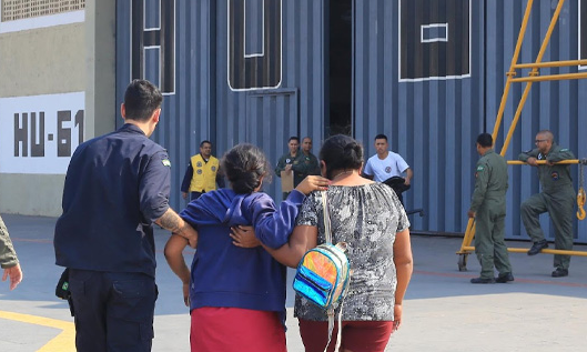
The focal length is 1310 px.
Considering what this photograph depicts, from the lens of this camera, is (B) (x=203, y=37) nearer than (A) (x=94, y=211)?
No

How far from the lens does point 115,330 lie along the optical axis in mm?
5804

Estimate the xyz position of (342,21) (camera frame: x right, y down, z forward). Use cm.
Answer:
(98, -310, 2642)

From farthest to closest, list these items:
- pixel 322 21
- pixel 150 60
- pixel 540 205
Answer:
pixel 150 60, pixel 322 21, pixel 540 205

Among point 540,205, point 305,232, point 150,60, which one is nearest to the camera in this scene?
point 305,232

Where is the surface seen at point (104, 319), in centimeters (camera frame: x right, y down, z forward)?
(-85, 64, 589)

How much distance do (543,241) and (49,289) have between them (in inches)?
246

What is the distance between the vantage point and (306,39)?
23649mm

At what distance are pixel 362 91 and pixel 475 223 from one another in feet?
27.9

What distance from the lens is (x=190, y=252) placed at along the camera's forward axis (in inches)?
711

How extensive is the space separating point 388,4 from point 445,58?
1611 mm

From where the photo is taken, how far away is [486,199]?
46.5 feet

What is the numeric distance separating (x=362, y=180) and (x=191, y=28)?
68.6ft

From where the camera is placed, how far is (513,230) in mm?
20217

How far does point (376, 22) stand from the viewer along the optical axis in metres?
22.5

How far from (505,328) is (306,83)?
1335 cm

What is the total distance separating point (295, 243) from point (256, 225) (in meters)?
0.18

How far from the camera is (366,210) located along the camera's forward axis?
575 centimetres

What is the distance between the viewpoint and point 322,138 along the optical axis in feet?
75.5

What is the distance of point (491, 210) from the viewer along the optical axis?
1416 cm

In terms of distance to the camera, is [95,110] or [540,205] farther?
[95,110]

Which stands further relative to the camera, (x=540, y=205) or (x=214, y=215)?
(x=540, y=205)

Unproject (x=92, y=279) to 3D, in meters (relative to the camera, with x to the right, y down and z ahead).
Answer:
(-0.89, 0.46, 5.80)
